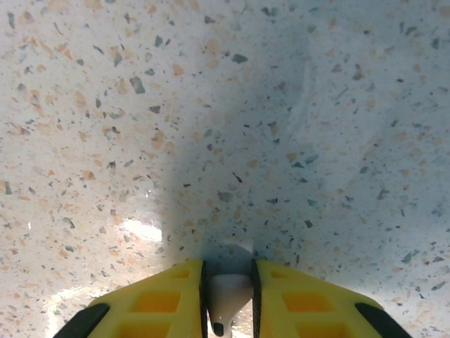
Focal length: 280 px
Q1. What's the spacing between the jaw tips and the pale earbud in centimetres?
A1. 0.6 cm

